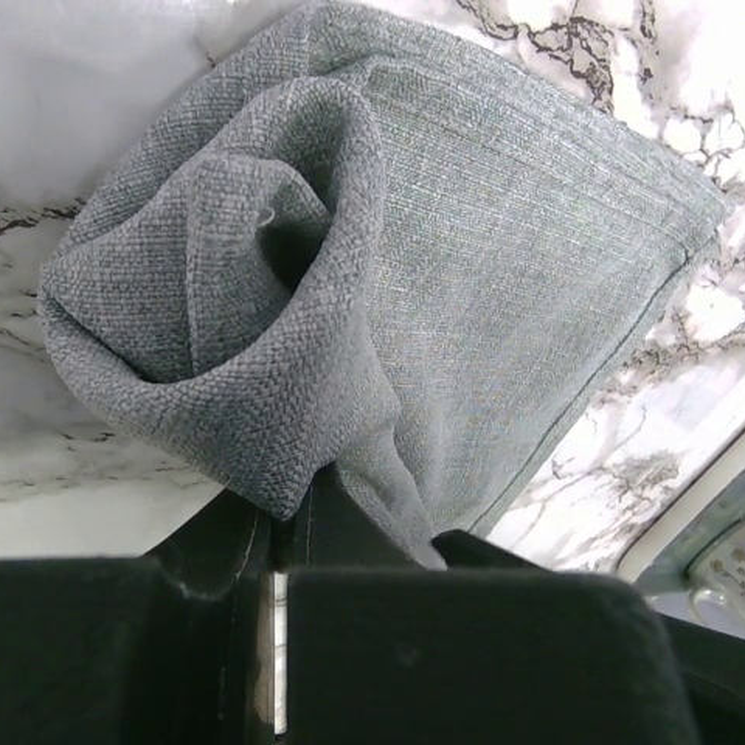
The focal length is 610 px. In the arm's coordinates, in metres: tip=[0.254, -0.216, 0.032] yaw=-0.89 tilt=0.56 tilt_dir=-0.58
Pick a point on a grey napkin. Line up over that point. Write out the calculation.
Grey napkin: pixel (511, 249)
Spot straight below the gripper: (262, 414)
Offset right in the image ≈ 0.077 m
Offset up in the image ≈ 0.029 m
Image right, in the arm's axes = (cos(yaw), sin(yaw)) = (cos(-0.89), sin(-0.89)) = (0.629, -0.777)
Image up, in the arm's axes = (-sin(yaw), cos(yaw)) = (0.777, 0.629)
Move = offset right * image right + offset up * image up = 0.077 * (0.629, -0.777) + 0.029 * (0.777, 0.629) = (0.071, -0.042) m
New position = tip + move = (0.254, -0.216) + (0.071, -0.042) = (0.325, -0.258) m
Length of the move = sqrt(0.071^2 + (-0.042)^2) = 0.082 m
Already lined up (within 0.02 m)? 0.082 >= 0.02, so no
